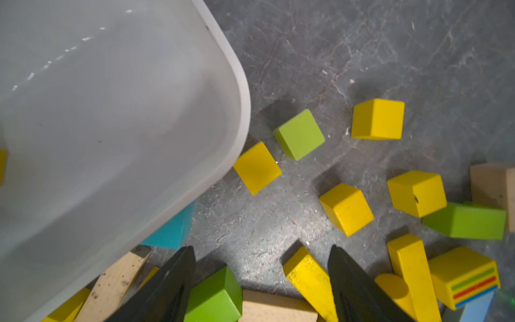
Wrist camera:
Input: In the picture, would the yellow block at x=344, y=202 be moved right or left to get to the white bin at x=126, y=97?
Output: left
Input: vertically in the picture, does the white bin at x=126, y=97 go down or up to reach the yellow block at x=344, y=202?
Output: down
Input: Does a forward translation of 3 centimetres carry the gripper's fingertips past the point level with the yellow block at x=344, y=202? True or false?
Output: false
